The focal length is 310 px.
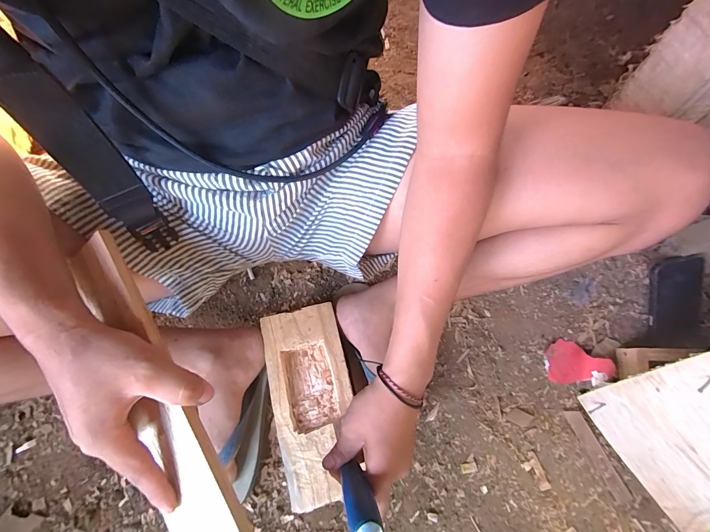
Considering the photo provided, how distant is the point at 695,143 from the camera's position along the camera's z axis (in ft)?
0.91

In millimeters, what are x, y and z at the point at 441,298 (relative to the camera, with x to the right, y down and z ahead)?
(76, 29, 277)

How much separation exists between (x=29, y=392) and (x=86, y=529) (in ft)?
0.91

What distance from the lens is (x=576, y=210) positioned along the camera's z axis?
28.9cm

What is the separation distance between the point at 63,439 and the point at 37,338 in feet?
1.27

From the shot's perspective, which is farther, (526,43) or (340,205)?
(340,205)

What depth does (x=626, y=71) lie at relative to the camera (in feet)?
2.36

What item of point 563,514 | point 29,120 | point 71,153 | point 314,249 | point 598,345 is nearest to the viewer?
point 29,120

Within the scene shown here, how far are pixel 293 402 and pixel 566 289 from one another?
1.662 ft

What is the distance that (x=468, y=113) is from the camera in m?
0.23

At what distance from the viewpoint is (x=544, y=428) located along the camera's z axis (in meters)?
0.49

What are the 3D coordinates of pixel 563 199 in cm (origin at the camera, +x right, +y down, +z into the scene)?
(19.0, -6.1, 28.6)

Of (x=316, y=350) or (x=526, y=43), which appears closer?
(x=526, y=43)

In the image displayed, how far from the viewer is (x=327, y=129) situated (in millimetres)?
281

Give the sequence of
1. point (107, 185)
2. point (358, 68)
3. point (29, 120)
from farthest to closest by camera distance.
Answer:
1. point (358, 68)
2. point (107, 185)
3. point (29, 120)

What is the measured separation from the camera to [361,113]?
32.9 centimetres

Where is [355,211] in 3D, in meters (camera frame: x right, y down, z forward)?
(0.001, -0.058, 0.338)

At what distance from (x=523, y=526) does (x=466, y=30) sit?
1.997 feet

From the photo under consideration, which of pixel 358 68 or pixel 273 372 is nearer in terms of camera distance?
pixel 358 68

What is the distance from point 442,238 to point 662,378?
369mm

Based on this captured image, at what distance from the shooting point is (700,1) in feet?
1.14

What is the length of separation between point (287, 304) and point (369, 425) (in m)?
0.31

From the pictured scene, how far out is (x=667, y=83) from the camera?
39.6cm
